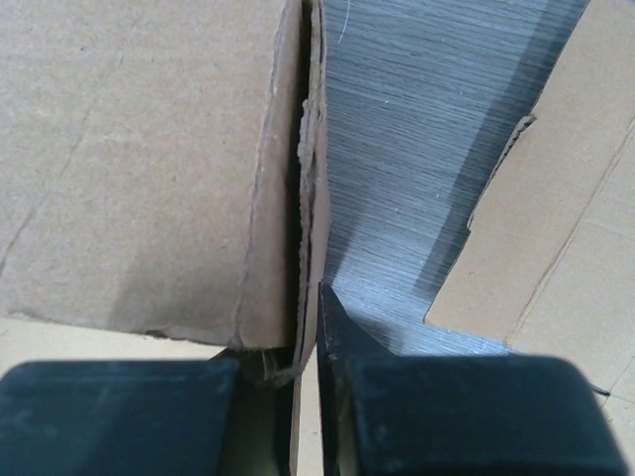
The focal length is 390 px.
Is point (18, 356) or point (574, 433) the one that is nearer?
point (574, 433)

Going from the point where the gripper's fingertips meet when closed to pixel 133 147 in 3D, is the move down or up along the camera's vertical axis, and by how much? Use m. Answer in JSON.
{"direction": "up", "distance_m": 0.038}

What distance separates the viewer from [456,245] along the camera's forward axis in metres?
0.23

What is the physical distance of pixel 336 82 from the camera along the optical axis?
0.720ft

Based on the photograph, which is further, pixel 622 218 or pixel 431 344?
pixel 431 344

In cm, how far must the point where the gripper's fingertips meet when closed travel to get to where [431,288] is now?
11.3

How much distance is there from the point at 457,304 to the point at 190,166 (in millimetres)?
177

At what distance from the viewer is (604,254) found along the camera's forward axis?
0.21 meters

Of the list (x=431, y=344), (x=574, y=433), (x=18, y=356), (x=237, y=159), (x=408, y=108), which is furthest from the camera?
(x=18, y=356)

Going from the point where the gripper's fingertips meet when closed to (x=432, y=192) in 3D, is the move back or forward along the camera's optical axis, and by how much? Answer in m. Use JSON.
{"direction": "forward", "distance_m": 0.072}

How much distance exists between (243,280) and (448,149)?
174 mm

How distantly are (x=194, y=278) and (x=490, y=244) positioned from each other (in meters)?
0.17

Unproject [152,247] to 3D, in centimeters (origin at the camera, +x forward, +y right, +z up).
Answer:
(7.8, -3.2, -0.1)

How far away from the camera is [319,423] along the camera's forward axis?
0.880 ft

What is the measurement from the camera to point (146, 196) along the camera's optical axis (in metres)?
0.08

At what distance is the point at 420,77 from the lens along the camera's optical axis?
0.688 ft

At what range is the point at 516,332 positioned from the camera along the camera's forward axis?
0.746 feet

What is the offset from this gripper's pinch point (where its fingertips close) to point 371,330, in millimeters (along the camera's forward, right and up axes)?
(100, 40, -39)

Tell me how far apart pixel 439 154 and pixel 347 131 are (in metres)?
0.05

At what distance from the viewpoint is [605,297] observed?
21.2cm

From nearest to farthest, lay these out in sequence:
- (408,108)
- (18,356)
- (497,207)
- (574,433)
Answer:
1. (574,433)
2. (497,207)
3. (408,108)
4. (18,356)

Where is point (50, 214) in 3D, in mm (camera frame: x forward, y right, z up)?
(81, -55, 6)

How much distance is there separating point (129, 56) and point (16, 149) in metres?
0.03

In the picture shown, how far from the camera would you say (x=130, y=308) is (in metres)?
0.08

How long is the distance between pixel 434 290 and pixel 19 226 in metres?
0.21

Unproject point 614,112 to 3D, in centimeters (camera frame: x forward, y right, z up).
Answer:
(18.8, 14.8, 6.3)

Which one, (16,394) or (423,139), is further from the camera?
(423,139)
